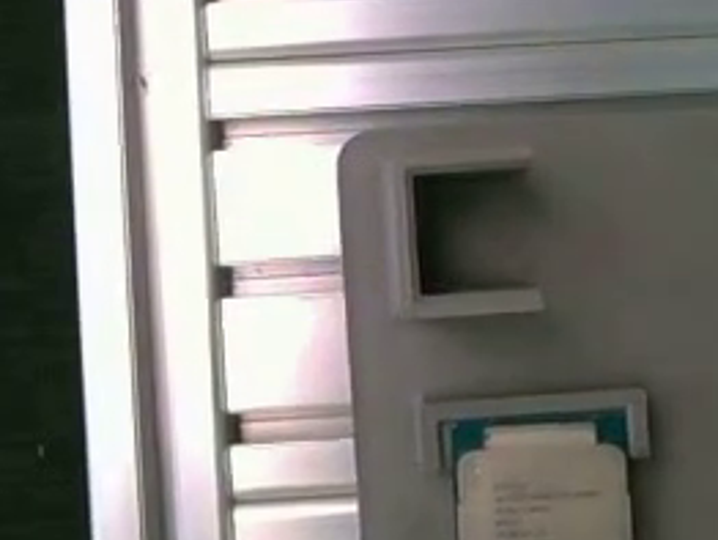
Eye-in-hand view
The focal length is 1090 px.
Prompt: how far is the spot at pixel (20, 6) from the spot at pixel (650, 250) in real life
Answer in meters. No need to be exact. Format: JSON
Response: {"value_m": 1.00}

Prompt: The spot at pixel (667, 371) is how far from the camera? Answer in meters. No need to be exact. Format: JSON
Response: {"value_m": 0.29}

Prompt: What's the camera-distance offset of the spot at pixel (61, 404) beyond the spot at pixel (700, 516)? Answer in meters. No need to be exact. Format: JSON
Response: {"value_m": 0.87}

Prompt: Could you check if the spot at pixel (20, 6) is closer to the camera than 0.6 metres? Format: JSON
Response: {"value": false}

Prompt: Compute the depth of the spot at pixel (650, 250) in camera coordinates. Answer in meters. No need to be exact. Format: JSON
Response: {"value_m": 0.29}

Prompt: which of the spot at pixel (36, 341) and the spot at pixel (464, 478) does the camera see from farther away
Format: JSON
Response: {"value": "spot at pixel (36, 341)"}

